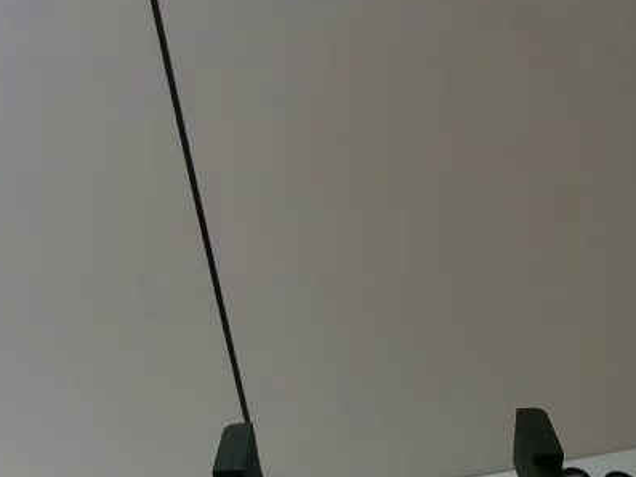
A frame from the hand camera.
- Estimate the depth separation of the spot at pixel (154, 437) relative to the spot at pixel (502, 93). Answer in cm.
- 6 centimeters
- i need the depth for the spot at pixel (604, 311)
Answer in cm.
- 44 centimeters
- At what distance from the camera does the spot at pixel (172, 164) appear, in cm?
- 41 centimeters
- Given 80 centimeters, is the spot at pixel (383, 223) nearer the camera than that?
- Yes
